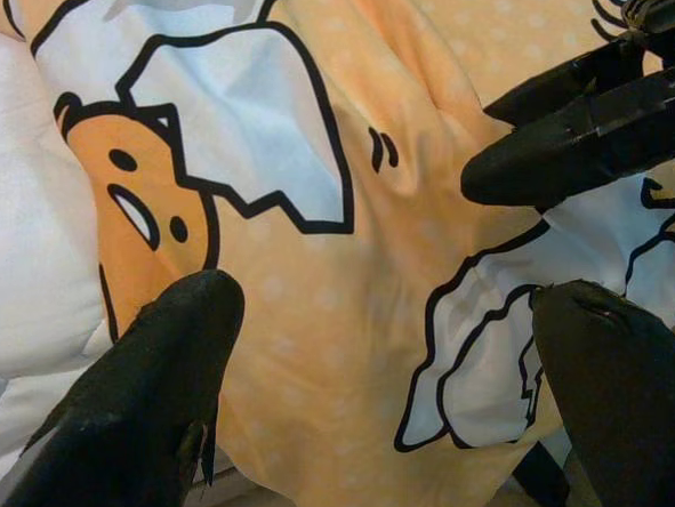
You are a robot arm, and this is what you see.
Operator: Where along the depth axis is the blanket near 322,329, counting from the camera? Answer in centimetres. No need to be exact.
Robot: 22
Operator: How far does the camera sit from the surface at 137,35? Answer in centimetres. No need to be exact.
Robot: 22
Operator: For this image, determine the depth of the surface at 592,461. Answer in centimetres. No need to be exact.
Robot: 8
